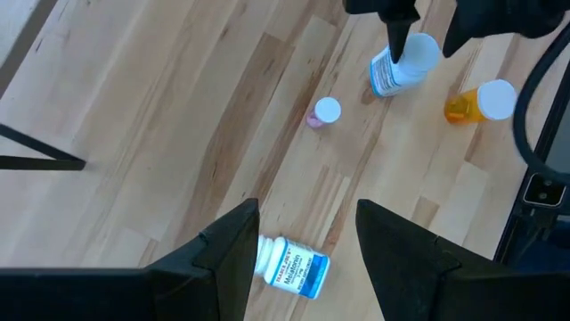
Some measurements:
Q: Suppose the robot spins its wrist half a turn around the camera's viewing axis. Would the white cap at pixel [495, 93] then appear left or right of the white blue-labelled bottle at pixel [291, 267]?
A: Left.
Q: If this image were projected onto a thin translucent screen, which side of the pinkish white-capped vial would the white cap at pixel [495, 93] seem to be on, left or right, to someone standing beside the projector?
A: Right.
